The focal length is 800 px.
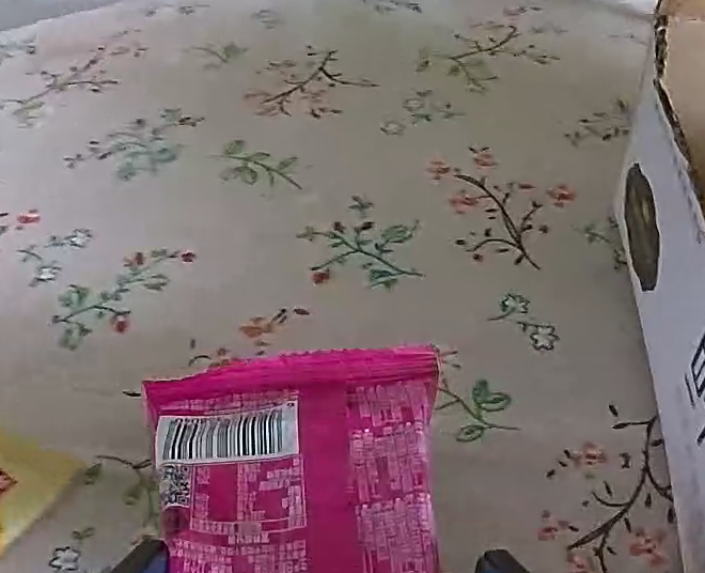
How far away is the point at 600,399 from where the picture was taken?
216 millimetres

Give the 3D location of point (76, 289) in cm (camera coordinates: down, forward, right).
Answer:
(0.0, 25.8, -9.3)

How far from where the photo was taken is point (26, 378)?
0.235 metres

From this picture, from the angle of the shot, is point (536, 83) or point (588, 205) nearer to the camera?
point (588, 205)

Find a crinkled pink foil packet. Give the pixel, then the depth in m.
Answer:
(299, 536), 0.136 m

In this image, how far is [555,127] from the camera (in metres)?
0.295

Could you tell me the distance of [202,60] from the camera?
347mm

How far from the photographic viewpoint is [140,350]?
0.783 ft

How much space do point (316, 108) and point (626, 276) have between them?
13.9 centimetres

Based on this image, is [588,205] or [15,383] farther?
[588,205]

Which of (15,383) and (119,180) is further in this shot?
(119,180)

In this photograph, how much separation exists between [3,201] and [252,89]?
112 mm

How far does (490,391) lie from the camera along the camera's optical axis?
220 millimetres

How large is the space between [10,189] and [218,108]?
91mm

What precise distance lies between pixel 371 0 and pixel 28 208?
0.190 m

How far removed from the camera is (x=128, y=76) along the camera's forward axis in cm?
34.5

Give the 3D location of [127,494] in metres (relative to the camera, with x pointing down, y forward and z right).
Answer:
(0.056, 0.207, -0.062)

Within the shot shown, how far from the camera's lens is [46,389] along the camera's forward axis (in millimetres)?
232
